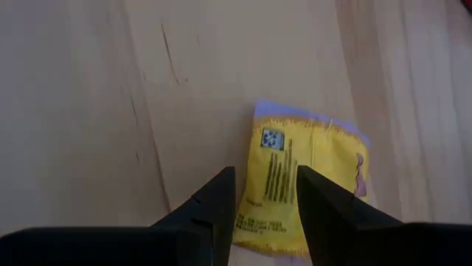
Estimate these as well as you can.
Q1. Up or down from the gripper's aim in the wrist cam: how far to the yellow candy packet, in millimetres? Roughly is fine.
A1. 13mm up

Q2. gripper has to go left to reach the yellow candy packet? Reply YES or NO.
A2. NO

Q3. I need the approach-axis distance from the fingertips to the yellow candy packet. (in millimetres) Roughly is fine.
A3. 14mm

